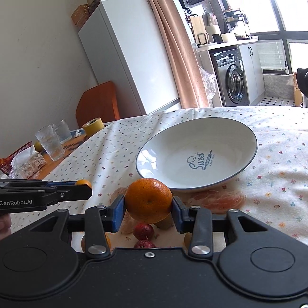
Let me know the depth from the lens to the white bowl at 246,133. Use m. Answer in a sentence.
The z-distance from the camera to the white bowl at 246,133 is 0.272 metres.
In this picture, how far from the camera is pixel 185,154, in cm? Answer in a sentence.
Pixel 185,154 appears at a camera distance of 32.9 centimetres.
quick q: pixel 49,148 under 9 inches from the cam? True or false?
false
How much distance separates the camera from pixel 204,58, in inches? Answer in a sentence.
The depth of pixel 204,58 is 55.2 inches.
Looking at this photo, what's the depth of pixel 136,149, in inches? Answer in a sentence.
The distance from the camera to pixel 136,149 is 16.9 inches.
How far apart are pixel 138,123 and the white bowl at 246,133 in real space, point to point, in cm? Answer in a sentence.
The actual distance between pixel 138,123 and the white bowl at 246,133 is close to 38.9 centimetres.
